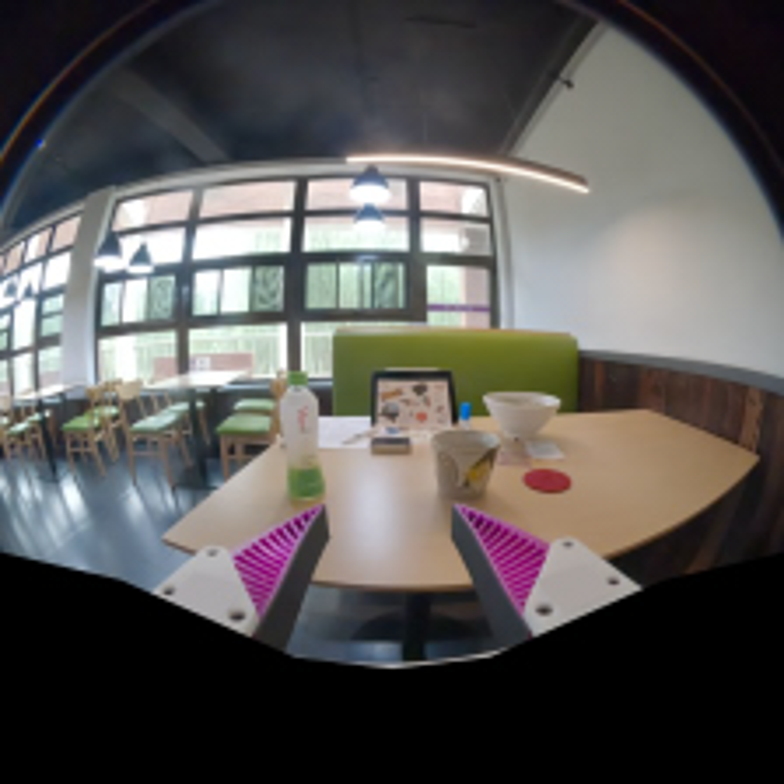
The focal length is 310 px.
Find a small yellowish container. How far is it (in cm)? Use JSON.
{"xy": [463, 460], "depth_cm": 41.1}
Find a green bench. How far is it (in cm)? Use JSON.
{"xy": [456, 358], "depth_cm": 148.0}
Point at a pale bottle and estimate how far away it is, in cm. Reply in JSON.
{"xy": [302, 418], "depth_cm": 41.7}
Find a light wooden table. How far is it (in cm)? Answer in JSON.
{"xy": [404, 491], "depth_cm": 46.2}
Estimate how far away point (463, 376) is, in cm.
148.8
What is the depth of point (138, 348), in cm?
273.4
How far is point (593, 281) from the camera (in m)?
1.646
